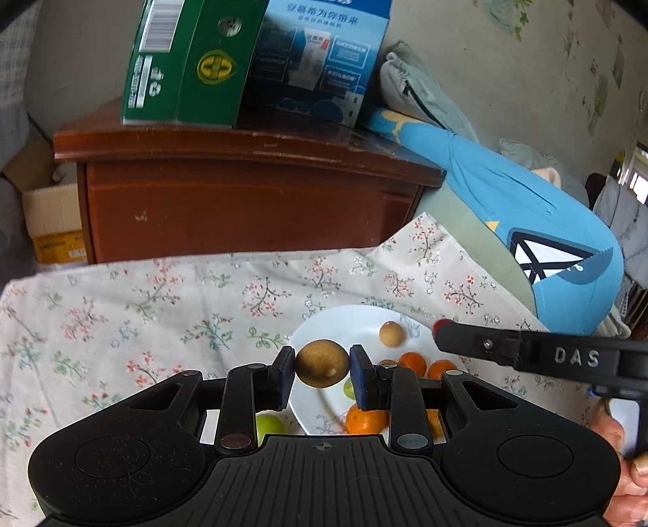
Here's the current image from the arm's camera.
* **the green carton at (182, 61) depth estimate:** 19.0 centimetres
* **width across the small tan fruit at (391, 333):** 3.0 centimetres
* **larger camera distance the brown wooden cabinet or the floral cloth:** the brown wooden cabinet
* **closest between the white plate and the brown round fruit at (321, 364):** the brown round fruit
